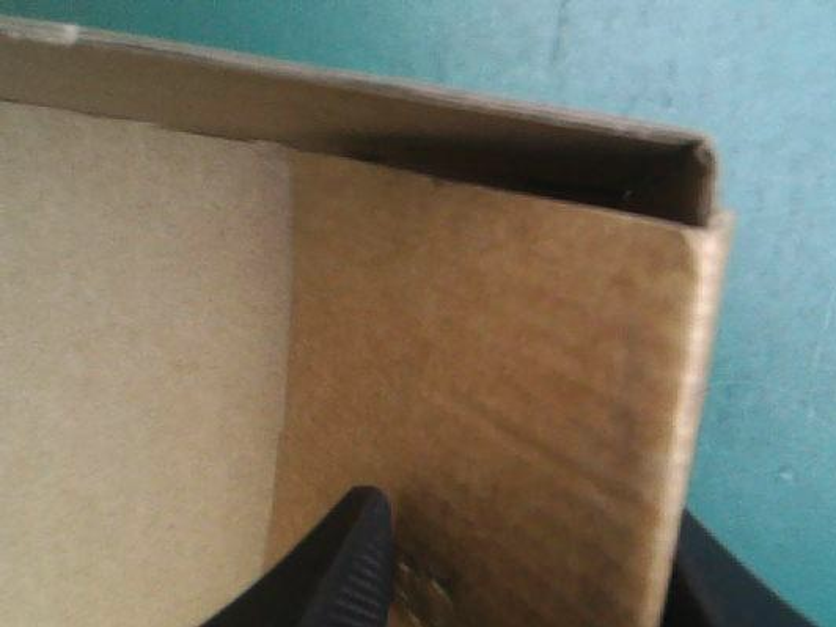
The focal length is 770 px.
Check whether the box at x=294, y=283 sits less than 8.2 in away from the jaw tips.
Yes.
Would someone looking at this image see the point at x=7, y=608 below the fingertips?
Yes.
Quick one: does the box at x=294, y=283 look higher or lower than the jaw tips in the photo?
Higher.
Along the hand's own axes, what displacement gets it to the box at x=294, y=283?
1.9 in to the left, 0.9 in up, 2.7 in forward.
